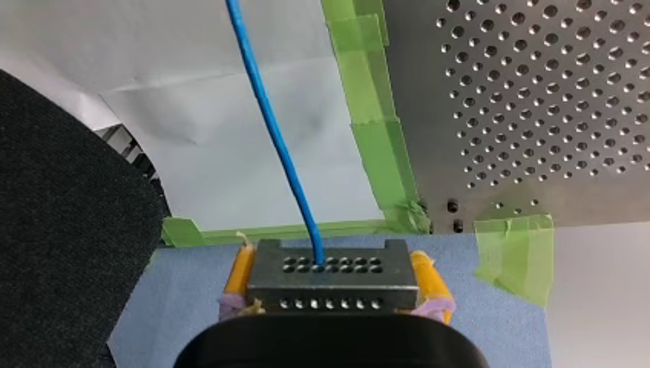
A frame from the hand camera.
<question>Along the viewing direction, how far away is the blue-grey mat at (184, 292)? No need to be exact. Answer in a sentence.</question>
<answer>The blue-grey mat at (184, 292) sits about 686 mm away.</answer>
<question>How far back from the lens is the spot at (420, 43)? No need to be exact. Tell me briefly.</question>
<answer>Roughly 343 mm.</answer>
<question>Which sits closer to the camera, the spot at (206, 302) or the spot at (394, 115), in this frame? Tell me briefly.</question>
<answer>The spot at (394, 115), I think.</answer>
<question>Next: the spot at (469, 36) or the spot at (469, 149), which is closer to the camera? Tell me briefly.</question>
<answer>Closer: the spot at (469, 36)</answer>
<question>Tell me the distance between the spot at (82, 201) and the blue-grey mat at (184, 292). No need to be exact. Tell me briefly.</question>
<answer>Looks like 258 mm.</answer>
